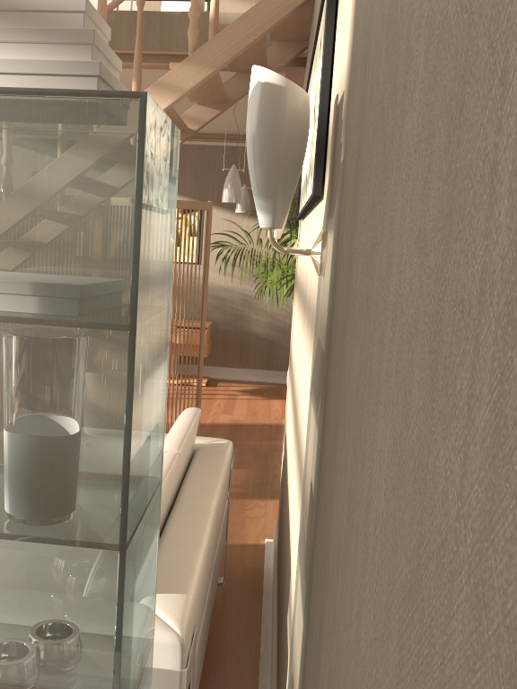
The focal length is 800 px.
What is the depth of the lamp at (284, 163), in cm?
139.0
